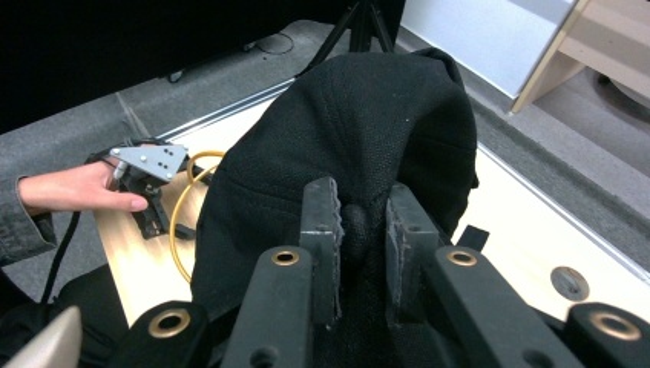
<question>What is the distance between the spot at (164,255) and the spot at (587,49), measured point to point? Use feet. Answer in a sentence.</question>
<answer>The distance from the spot at (164,255) to the spot at (587,49) is 5.0 feet.</answer>
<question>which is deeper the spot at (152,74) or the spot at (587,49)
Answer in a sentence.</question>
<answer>Of the two, the spot at (152,74) and the spot at (587,49), the farther is the spot at (152,74).</answer>
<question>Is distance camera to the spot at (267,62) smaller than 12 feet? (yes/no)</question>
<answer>yes</answer>
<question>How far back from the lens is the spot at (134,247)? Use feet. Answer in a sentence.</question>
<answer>The depth of the spot at (134,247) is 1.6 feet.</answer>
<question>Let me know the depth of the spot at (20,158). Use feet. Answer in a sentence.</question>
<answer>Along the camera's viewing axis, the spot at (20,158) is 4.4 feet out.</answer>
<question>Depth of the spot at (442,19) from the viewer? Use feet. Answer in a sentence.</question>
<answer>From the viewpoint of this photo, the spot at (442,19) is 5.3 feet away.</answer>
